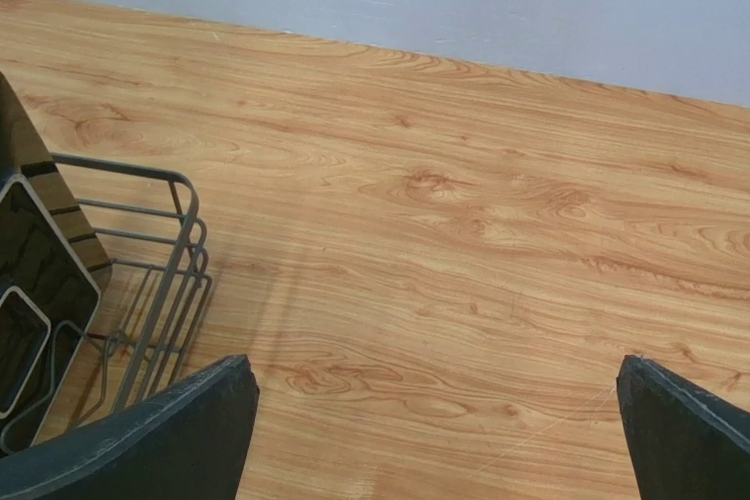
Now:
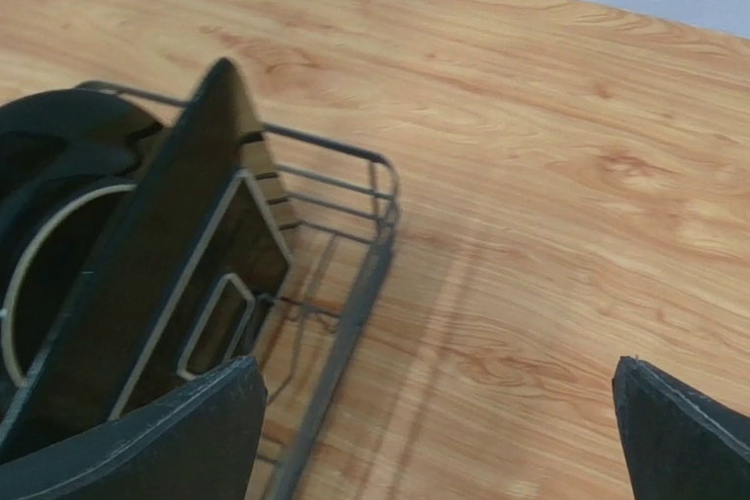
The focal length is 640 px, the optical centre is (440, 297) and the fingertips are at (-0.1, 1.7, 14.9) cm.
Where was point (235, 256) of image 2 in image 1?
[22, 276]
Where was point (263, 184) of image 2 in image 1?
[64, 216]
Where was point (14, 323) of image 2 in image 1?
out of view
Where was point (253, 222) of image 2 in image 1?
[41, 240]
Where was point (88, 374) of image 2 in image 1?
out of view
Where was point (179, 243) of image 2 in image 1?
out of view
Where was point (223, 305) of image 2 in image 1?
[13, 322]
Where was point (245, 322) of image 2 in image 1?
[43, 348]
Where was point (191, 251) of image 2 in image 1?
out of view
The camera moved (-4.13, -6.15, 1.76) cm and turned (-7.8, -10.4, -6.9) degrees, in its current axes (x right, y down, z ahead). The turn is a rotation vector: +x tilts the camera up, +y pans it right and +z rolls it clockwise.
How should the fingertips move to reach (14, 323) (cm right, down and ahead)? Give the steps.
In image 1: out of view, so can't triangulate
Depth by eye ≈ 30.4 cm
Right of the camera ≈ -20.5 cm
Down from the camera ≈ 1.3 cm
From the fingertips = (right, down, depth) - fingertips = (-20.5, 1.3, 30.4) - (-0.1, 1.7, 14.9) = (-20.4, -0.4, 15.5) cm
Would closing now pinch that exact spot? no
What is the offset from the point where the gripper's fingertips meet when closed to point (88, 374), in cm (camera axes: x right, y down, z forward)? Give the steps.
In image 1: out of view, so can't triangulate
Depth by eye ≈ 25.4 cm
Right of the camera = (x - centre x) × depth / focal length = (88 - 440) × 25.4 / 640 = -14.0 cm
Down from the camera = (y - centre y) × depth / focal length = (374 - 297) × 25.4 / 640 = 3.1 cm
From the fingertips = (right, down, depth) - fingertips = (-14.0, 3.1, 25.4) - (-0.1, 1.7, 14.9) = (-13.9, 1.4, 10.5) cm
Would closing now pinch that exact spot? no
